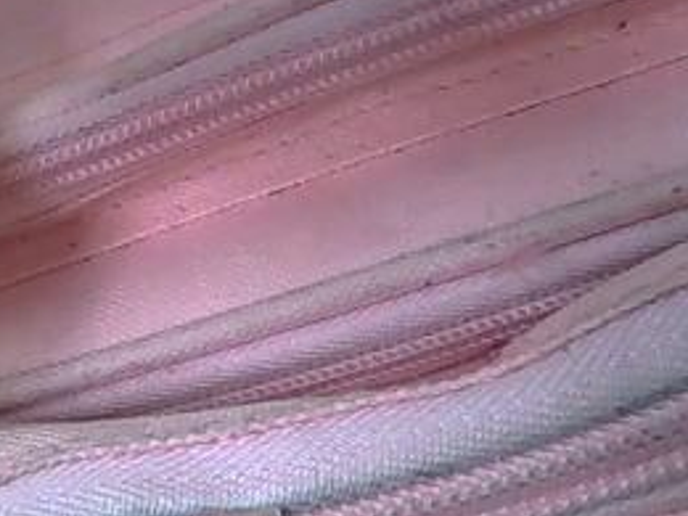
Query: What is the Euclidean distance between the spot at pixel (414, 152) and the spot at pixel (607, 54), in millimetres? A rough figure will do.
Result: 27
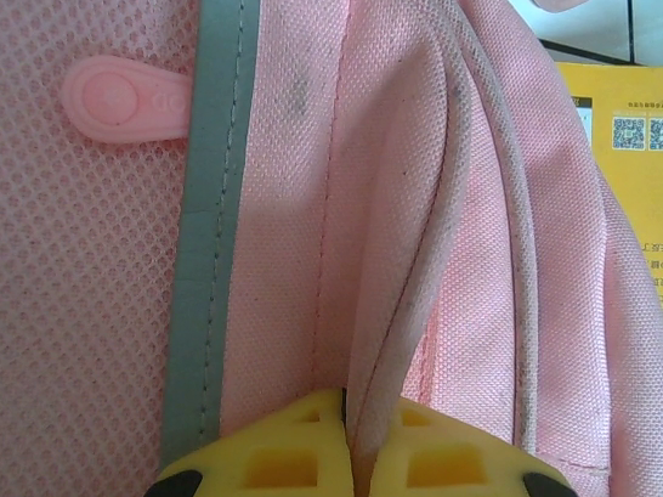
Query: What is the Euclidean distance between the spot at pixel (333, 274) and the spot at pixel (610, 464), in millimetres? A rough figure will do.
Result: 78
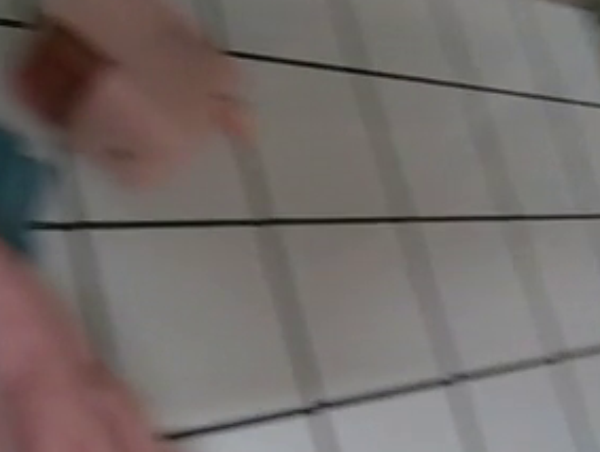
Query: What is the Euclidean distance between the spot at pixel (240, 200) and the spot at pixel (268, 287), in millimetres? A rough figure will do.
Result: 48
